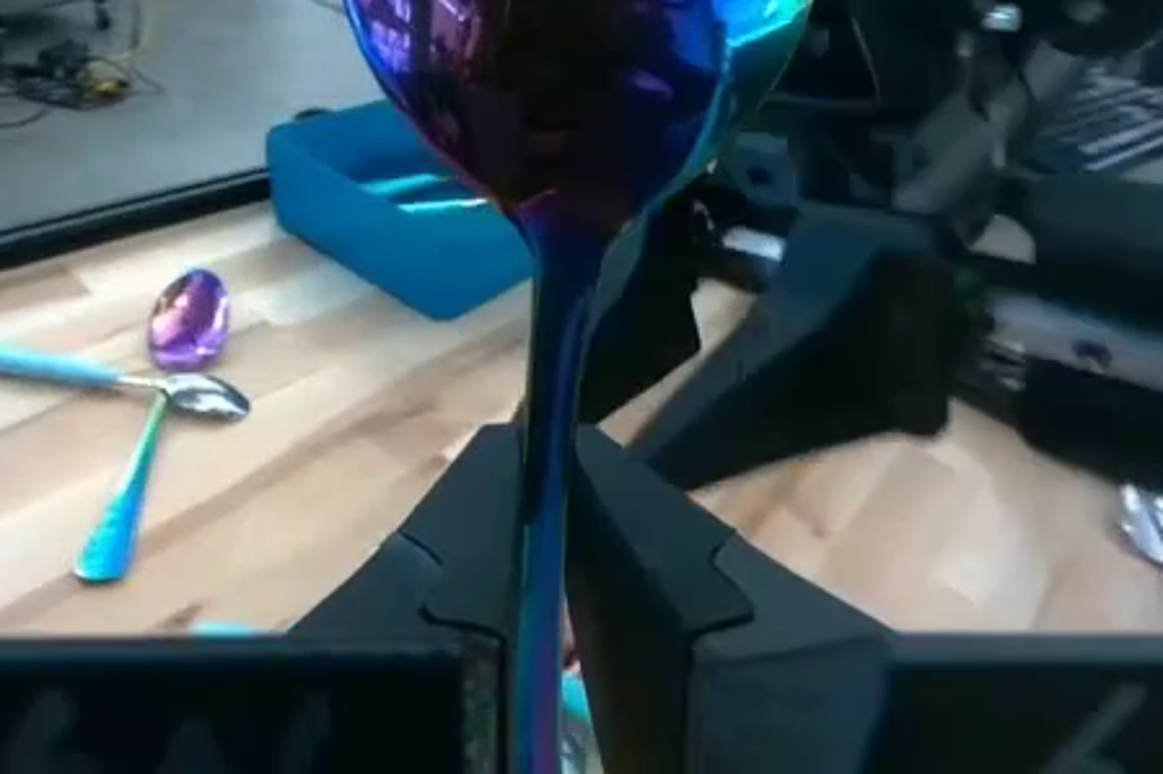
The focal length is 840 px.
Operator: From the camera's view, which way should the purple spoon @ 187,330 not be slid if it is meant to get closer to the silver spoon @ 1156,524 sideways: left or right?
Robot: left
Operator: Which would be the incorrect pick if the instruction was 'take the one on the left in this view', the purple spoon @ 187,330 or the silver spoon @ 1156,524?
Robot: the silver spoon
